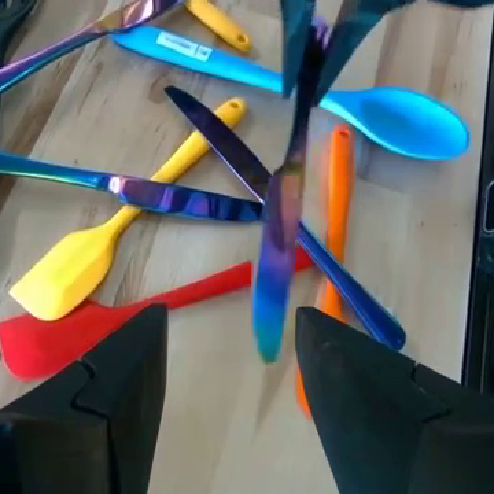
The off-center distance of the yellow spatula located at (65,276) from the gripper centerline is 85 mm left.
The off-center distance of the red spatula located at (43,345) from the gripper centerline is 95 mm left.
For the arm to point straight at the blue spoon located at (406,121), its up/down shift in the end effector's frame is 34 mm up.
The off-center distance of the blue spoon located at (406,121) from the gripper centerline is 150 mm right.
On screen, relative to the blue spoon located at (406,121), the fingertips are lower.
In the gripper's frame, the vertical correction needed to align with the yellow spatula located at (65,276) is 51 mm down.
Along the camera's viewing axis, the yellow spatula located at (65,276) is 269 mm out.
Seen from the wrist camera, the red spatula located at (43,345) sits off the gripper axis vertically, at 84 mm down.
